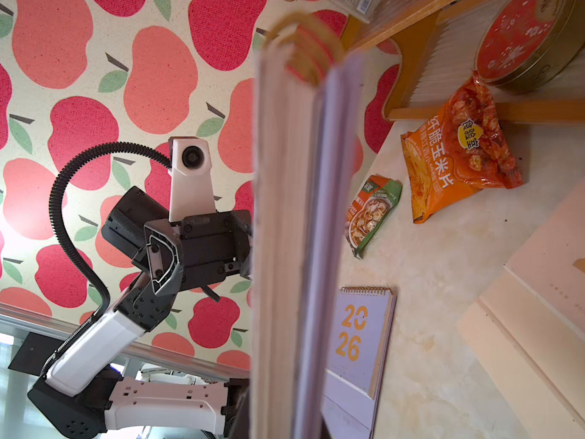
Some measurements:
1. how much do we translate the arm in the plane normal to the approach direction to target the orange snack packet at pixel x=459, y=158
right 20.3 centimeters, up 2.1 centimeters
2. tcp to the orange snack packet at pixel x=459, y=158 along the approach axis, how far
26.3 centimeters
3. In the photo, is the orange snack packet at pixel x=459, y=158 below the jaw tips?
no
